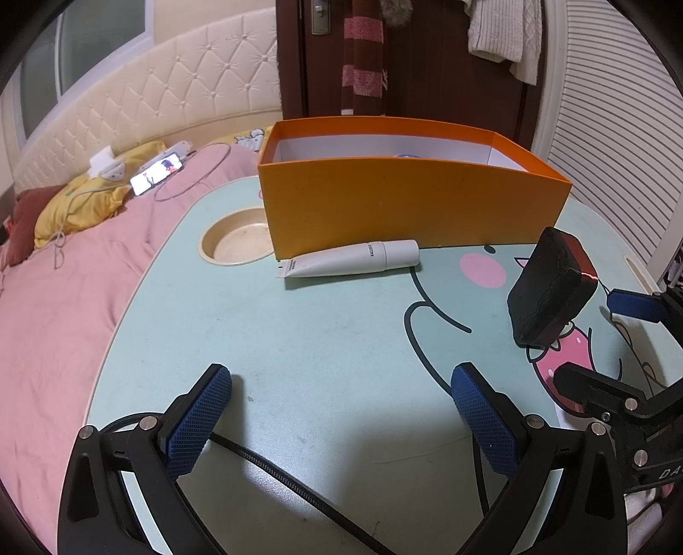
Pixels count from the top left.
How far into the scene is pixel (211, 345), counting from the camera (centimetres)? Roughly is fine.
13 centimetres.
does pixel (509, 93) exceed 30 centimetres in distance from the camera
Yes.
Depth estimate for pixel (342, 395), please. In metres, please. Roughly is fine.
0.11 metres.
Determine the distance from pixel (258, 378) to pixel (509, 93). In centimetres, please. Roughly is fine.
93 centimetres.
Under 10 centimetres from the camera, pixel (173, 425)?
Yes.
